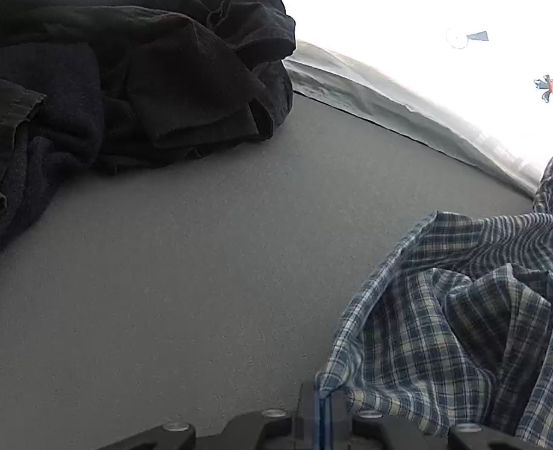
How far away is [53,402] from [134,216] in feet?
0.50

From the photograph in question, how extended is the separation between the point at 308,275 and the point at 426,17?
360 mm

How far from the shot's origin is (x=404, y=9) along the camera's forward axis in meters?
0.48

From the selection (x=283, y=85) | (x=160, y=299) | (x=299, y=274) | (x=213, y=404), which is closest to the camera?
(x=213, y=404)

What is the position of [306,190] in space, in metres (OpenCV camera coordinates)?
(0.025, -0.029, 0.384)

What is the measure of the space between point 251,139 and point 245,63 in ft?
0.24

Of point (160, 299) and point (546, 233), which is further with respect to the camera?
point (546, 233)

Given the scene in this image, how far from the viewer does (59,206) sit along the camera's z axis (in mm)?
305

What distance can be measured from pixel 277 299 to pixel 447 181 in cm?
27.5

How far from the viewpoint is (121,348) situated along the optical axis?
231 mm

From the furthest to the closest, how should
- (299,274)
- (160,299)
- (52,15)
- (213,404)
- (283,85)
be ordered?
(283,85) > (52,15) > (299,274) > (160,299) > (213,404)

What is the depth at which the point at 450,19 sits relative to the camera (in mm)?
460

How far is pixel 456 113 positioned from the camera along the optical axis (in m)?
0.52

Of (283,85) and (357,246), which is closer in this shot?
(357,246)

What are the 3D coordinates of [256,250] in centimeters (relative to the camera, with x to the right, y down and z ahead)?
(-1.4, 1.7, 31.3)

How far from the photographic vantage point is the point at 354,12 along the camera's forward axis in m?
0.51

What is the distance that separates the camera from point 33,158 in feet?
0.94

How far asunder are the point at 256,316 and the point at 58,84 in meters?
0.25

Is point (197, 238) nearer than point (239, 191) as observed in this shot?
Yes

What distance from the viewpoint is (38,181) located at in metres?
0.28

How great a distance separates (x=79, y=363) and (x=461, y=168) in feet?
1.49

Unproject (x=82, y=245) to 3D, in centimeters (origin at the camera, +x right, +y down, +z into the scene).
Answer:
(-13.0, 1.0, 28.2)

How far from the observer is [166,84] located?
0.36 m
